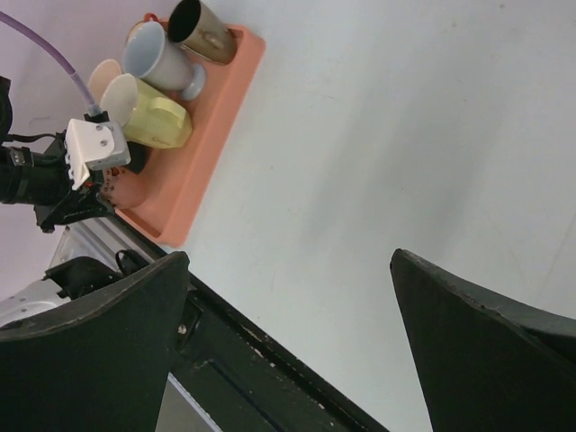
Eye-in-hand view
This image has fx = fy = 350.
from the fingertips, is the brown mug at (204, 31) under 30 inches away
Options: No | Yes
Yes

